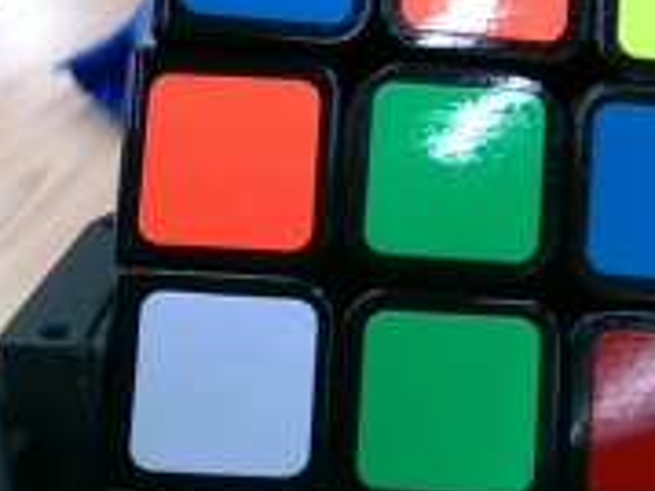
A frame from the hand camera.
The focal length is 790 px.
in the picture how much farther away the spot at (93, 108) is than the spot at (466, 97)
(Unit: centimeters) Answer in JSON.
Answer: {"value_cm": 26.3}
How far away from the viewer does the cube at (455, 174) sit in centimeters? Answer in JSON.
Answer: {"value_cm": 7.5}
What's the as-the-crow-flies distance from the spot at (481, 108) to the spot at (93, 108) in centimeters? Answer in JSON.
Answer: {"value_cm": 29.1}
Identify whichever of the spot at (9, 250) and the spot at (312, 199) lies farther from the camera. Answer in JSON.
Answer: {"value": "spot at (9, 250)"}
